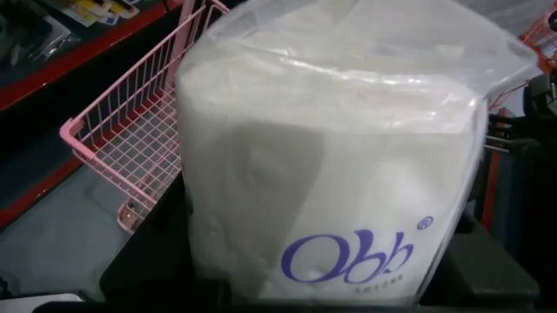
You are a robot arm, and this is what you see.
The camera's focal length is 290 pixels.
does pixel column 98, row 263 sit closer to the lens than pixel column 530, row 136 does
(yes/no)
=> yes
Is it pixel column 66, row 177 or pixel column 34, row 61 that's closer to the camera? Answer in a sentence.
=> Comparing pixel column 66, row 177 with pixel column 34, row 61, the nearer to the camera is pixel column 34, row 61.
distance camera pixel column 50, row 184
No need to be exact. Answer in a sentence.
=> In this image, the depth of pixel column 50, row 184 is roughly 1.01 m.
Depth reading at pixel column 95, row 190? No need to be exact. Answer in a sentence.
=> From where the picture was taken, pixel column 95, row 190 is about 1.10 m away.
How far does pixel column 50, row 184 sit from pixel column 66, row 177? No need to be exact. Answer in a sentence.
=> The estimated distance from pixel column 50, row 184 to pixel column 66, row 177 is 0.07 m.
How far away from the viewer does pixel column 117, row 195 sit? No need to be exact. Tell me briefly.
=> The camera depth at pixel column 117, row 195 is 1.12 m.
